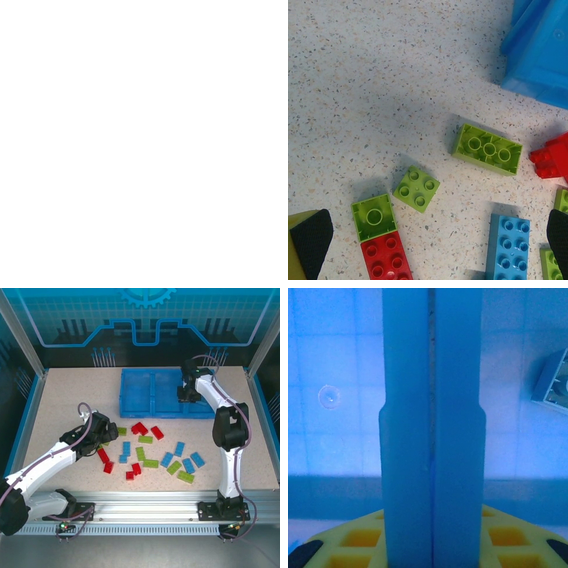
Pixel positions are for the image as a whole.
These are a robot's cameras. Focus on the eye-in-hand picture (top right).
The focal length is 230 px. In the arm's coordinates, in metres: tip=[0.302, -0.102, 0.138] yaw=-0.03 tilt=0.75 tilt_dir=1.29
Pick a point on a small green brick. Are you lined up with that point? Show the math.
Small green brick: pixel (416, 187)
Where the gripper would land if lowered vertically: (412, 210)
Offset right in the picture ~ 0.002 m
Offset up in the picture ~ 0.020 m
Picture right, in the arm's axes = (cos(yaw), sin(yaw)) = (cos(-0.03), sin(-0.03)) = (1.000, -0.030)
Picture up, in the arm's axes = (-sin(yaw), cos(yaw)) = (0.030, 1.000)
Move = offset right * picture right + offset up * picture up = 0.002 * (1.000, -0.030) + 0.020 * (0.030, 1.000) = (0.003, 0.020) m
Goal = tip + move = (0.302, -0.102) + (0.003, 0.020) = (0.305, -0.082) m
Distance to move = sqrt(0.003**2 + 0.020**2) = 0.02022 m
Lined up (within 0.02 m)? 0.02022 >= 0.02, so no
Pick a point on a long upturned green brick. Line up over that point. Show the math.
Long upturned green brick: pixel (488, 149)
Where the gripper would land if lowered vertically: (412, 210)
Offset right in the picture ~ 0.074 m
Offset up in the picture ~ 0.058 m
Picture right, in the arm's axes = (cos(yaw), sin(yaw)) = (cos(-0.03), sin(-0.03)) = (1.000, -0.030)
Picture up, in the arm's axes = (-sin(yaw), cos(yaw)) = (0.030, 1.000)
Move = offset right * picture right + offset up * picture up = 0.074 * (1.000, -0.030) + 0.058 * (0.030, 1.000) = (0.076, 0.056) m
Goal = tip + move = (0.302, -0.102) + (0.076, 0.056) = (0.378, -0.046) m
Distance to move = sqrt(0.076**2 + 0.056**2) = 0.094 m
Lined up to begin with (within 0.02 m)? 0.094 >= 0.02, so no
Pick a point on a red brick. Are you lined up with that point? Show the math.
Red brick: pixel (567, 160)
Where the gripper would land if lowered vertically: (412, 210)
Offset right in the picture ~ 0.149 m
Offset up in the picture ~ 0.046 m
Picture right, in the arm's axes = (cos(yaw), sin(yaw)) = (cos(-0.03), sin(-0.03)) = (1.000, -0.030)
Picture up, in the arm's axes = (-sin(yaw), cos(yaw)) = (0.030, 1.000)
Move = offset right * picture right + offset up * picture up = 0.149 * (1.000, -0.030) + 0.046 * (0.030, 1.000) = (0.150, 0.042) m
Goal = tip + move = (0.302, -0.102) + (0.150, 0.042) = (0.452, -0.060) m
Distance to move = sqrt(0.150**2 + 0.042**2) = 0.156 m
Lined up (within 0.02 m)? 0.156 >= 0.02, so no
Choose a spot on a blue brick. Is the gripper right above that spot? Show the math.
Blue brick: pixel (507, 245)
Where the gripper would land if lowered vertically: (412, 210)
Offset right in the picture ~ 0.085 m
Offset up in the picture ~ -0.030 m
Picture right, in the arm's axes = (cos(yaw), sin(yaw)) = (cos(-0.03), sin(-0.03)) = (1.000, -0.030)
Picture up, in the arm's axes = (-sin(yaw), cos(yaw)) = (0.030, 1.000)
Move = offset right * picture right + offset up * picture up = 0.085 * (1.000, -0.030) + (-0.030) * (0.030, 1.000) = (0.084, -0.033) m
Goal = tip + move = (0.302, -0.102) + (0.084, -0.033) = (0.386, -0.135) m
Distance to move = sqrt(0.084**2 + (-0.033)**2) = 0.090 m
Lined up (within 0.02 m)? 0.090 >= 0.02, so no
